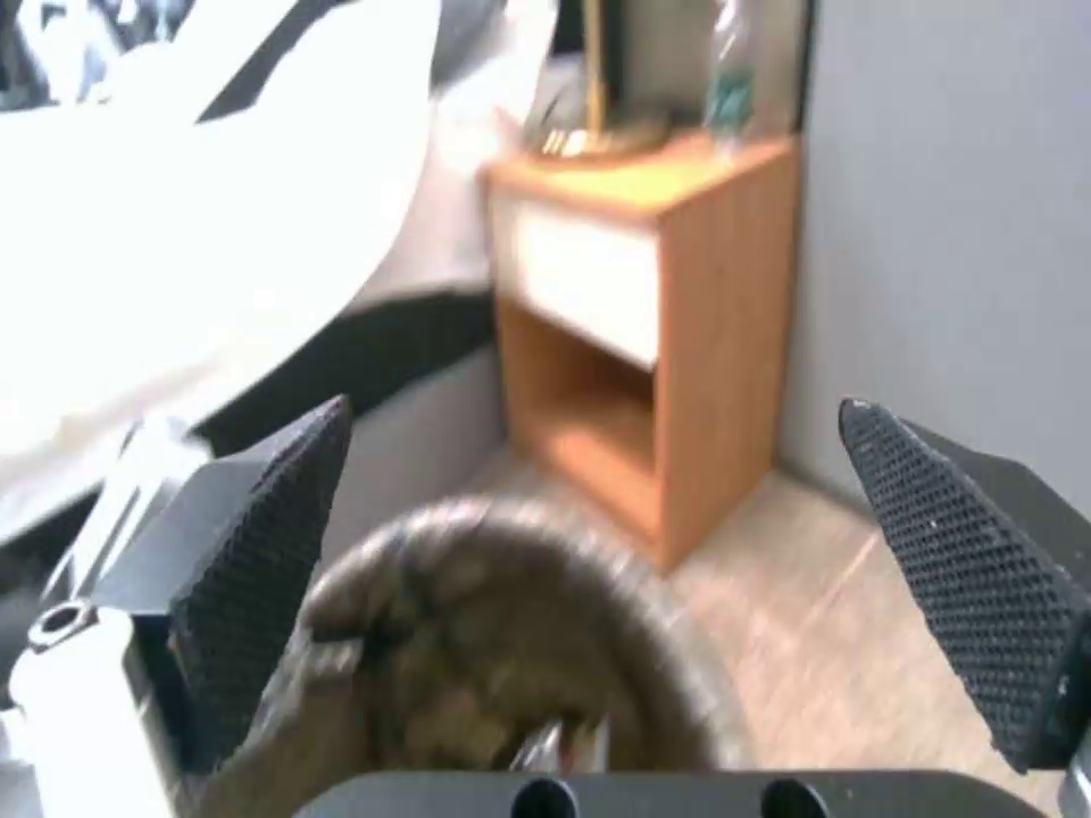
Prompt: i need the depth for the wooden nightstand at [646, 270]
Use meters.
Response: 0.640

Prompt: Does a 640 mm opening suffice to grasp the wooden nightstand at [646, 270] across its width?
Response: Yes

